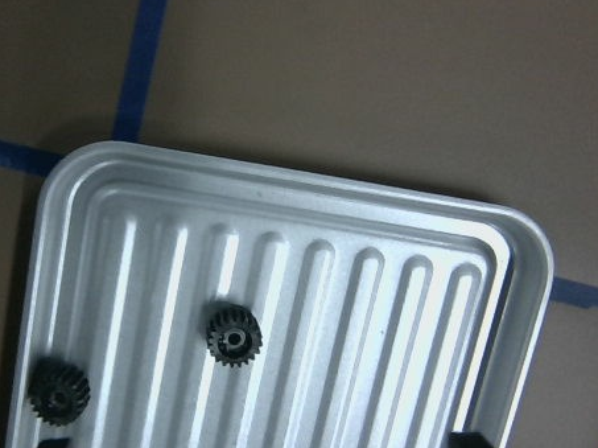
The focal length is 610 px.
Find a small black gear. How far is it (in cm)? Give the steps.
Pixel: (232, 333)
Endpoints: (234, 305), (234, 365)
Size in the image = 365 - 305 = 60 px
True size: about 2.3 cm
Distance = focal length * true size / size in the image = 610 * 2.3 / 60 = 23.4 cm
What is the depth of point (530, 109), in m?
0.240
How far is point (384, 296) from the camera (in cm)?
24.7
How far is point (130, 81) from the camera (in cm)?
23.0
